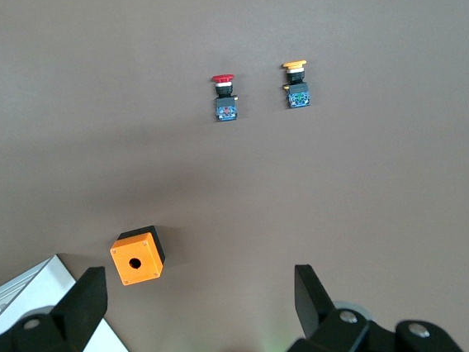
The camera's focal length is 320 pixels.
The red-capped button near [228, 77] has a depth from the camera of 53.6 cm.
The breadth of the orange box near [138, 254] is about 8.7 cm.
As far as I can tell, the orange box near [138, 254] is 57.3 cm from the camera.
